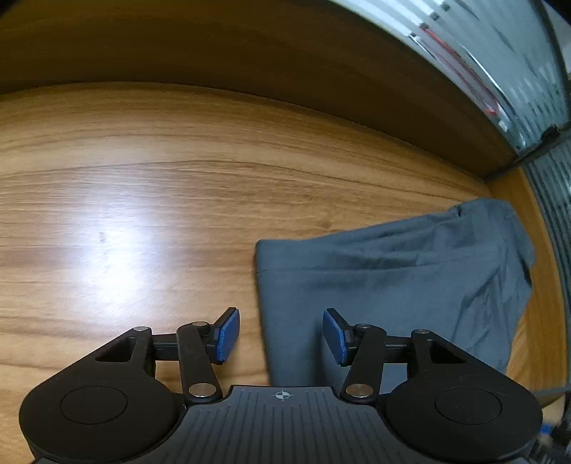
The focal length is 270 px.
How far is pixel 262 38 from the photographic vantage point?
18.3cm

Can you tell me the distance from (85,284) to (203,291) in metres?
0.083

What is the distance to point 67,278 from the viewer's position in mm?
128

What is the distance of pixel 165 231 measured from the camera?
6.81 inches

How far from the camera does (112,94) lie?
0.182 m

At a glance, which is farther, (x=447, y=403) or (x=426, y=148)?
(x=426, y=148)

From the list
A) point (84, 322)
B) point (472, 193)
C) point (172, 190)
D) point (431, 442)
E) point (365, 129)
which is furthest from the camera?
point (472, 193)

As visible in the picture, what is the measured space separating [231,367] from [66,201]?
165 millimetres

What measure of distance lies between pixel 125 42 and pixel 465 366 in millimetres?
301

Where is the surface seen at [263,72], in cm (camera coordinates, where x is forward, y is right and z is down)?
(22.7, -2.1, -17.3)

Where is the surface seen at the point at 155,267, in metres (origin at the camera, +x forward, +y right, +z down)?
(0.162, -0.086, 0.015)

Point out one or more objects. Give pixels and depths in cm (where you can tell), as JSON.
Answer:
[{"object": "wooden table", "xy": [142, 186], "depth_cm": 17.1}, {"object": "garment", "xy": [380, 285]}]

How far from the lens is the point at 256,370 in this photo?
16.9 cm

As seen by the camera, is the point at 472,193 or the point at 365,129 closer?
the point at 365,129

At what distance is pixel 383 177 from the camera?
1.019 ft

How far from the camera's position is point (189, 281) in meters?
0.171

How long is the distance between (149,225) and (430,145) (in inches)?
17.46

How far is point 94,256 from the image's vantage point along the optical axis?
143 mm
